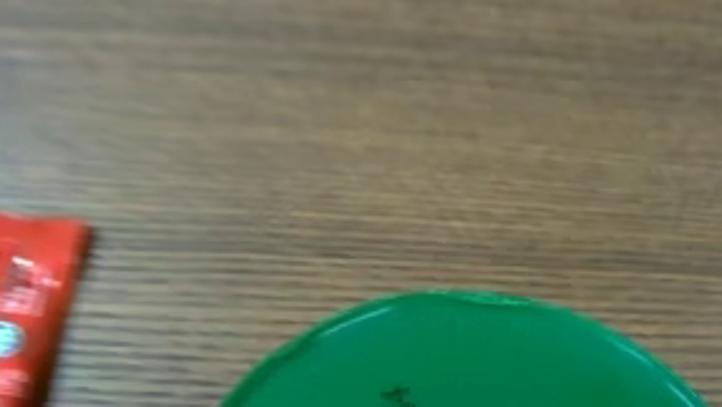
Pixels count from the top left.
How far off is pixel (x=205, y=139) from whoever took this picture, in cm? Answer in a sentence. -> The camera is separated from pixel (x=205, y=139) by 21.3 cm.
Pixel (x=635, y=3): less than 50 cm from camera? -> Yes.
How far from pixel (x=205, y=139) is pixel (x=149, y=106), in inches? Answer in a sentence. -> distance from pixel (x=149, y=106) to pixel (x=205, y=139) is roughly 0.7 in
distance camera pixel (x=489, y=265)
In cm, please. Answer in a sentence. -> The camera is separated from pixel (x=489, y=265) by 19.7 cm.
